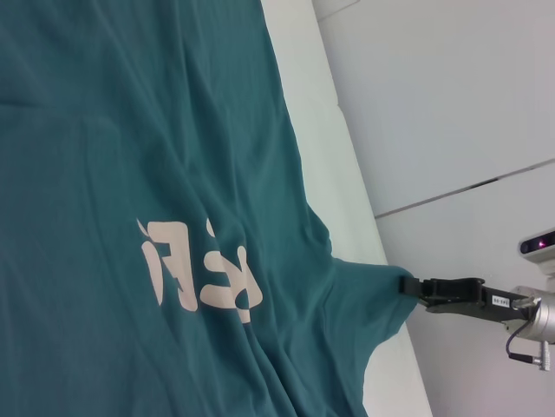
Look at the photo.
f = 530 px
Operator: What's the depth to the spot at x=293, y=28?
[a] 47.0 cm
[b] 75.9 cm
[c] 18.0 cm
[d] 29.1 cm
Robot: [b]
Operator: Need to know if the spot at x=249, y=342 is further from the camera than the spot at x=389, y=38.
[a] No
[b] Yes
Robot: [a]
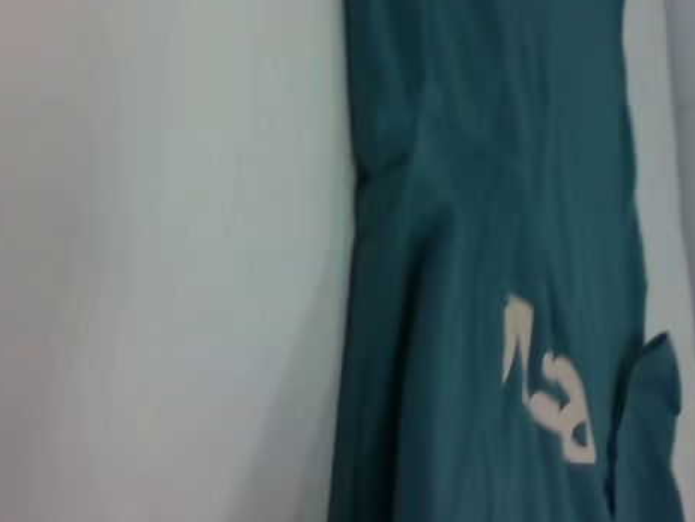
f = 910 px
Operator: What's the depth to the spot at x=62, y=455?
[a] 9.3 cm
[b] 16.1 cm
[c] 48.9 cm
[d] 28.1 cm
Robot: [b]
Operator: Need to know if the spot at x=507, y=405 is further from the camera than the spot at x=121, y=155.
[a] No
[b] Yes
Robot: [b]
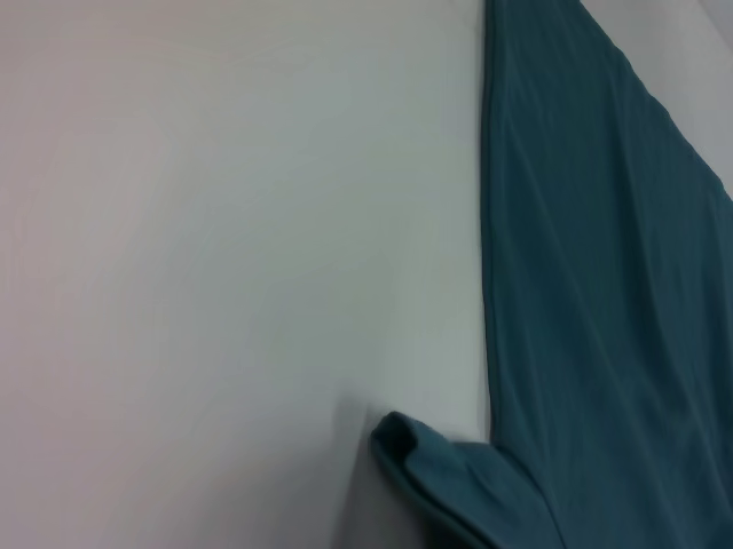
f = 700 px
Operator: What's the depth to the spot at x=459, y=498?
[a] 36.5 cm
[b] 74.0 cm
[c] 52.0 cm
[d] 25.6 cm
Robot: [d]
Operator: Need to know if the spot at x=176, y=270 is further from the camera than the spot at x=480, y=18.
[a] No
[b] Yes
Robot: [a]
